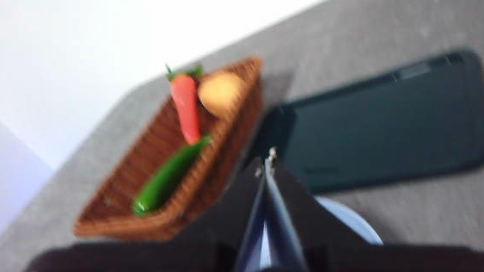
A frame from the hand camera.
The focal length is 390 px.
how far is the pepper located at column 170, row 175 away from the gripper tips
Give it in cm.
=> Approximately 40.4 cm
